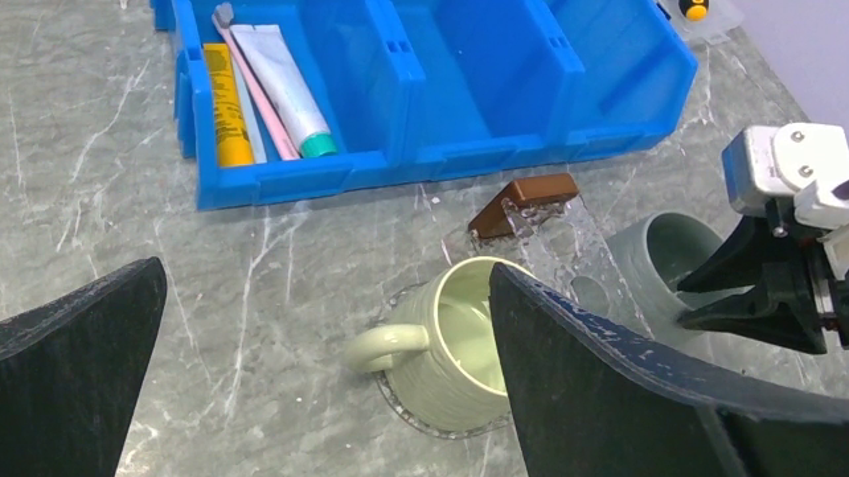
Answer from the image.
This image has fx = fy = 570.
the blue bin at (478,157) left-right offset from the jaws: 11.2 centimetres right.
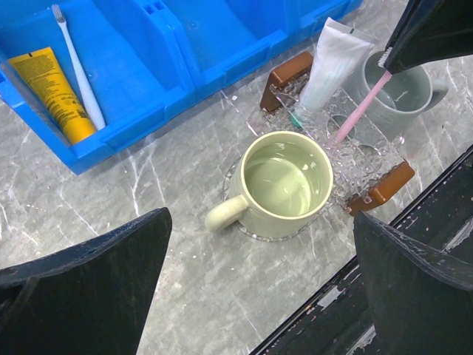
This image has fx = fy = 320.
the pale toothbrush left-right offset from the jaws: 22.9 centimetres left.
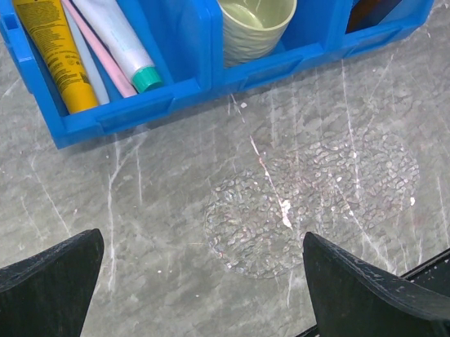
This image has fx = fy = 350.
the yellow tube at (54,53) left-right offset from the jaws: 15.0 centimetres left.
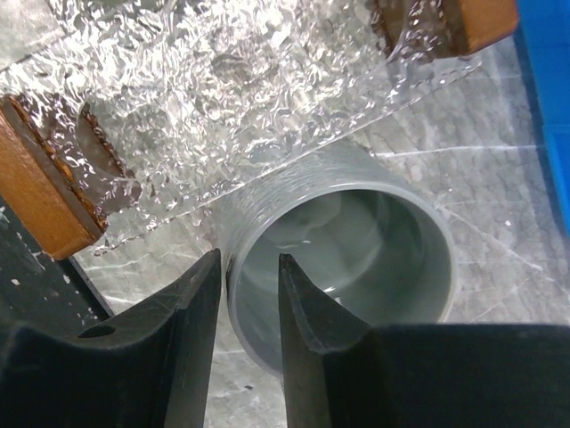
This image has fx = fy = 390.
the grey cup at (377,268) left-right offset from the jaws: 6.2 centimetres right.
